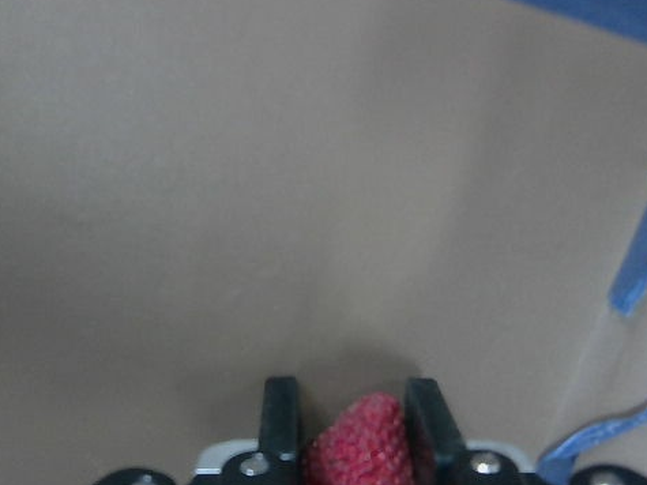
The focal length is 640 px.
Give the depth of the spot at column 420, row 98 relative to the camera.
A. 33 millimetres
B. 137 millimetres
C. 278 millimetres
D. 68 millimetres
B
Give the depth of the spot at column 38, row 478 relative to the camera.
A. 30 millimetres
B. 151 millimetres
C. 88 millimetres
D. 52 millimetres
B
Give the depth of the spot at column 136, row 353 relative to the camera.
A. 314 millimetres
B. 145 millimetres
B
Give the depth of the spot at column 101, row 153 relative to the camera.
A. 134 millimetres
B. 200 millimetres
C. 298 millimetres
A
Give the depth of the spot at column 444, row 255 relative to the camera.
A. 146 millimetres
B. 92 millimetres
A
